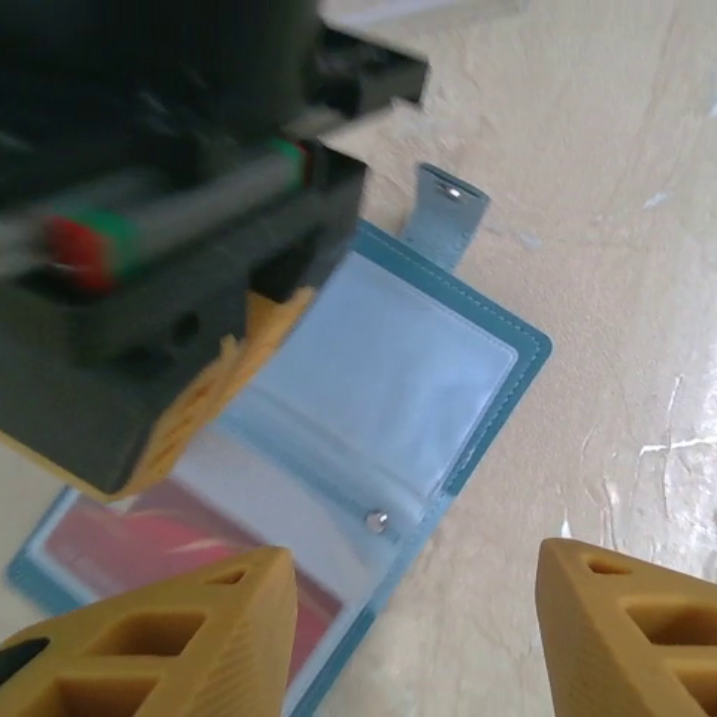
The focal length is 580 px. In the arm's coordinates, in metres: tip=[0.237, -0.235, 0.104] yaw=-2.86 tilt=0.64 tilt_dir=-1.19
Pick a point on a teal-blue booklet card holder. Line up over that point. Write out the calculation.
Teal-blue booklet card holder: at (341, 456)
Spot straight below the gripper: (431, 517)
Error right in the image ≈ -0.028 m
Error up in the image ≈ 0.018 m
Image right, in the arm's axes = (cos(yaw), sin(yaw)) = (cos(-2.86), sin(-2.86)) = (-0.961, -0.278)
Image up, in the arm's axes = (-sin(yaw), cos(yaw)) = (0.278, -0.961)
Move = error right × image right + error up × image up = -0.028 × (-0.961, -0.278) + 0.018 × (0.278, -0.961) = (0.032, -0.010) m
New position = tip + move = (0.237, -0.235) + (0.032, -0.010) = (0.269, -0.245) m
Distance to move = √(0.032² + (-0.010)²) = 0.034 m
Lined up before the move (within 0.02 m)? 0.034 ≥ 0.02, so no
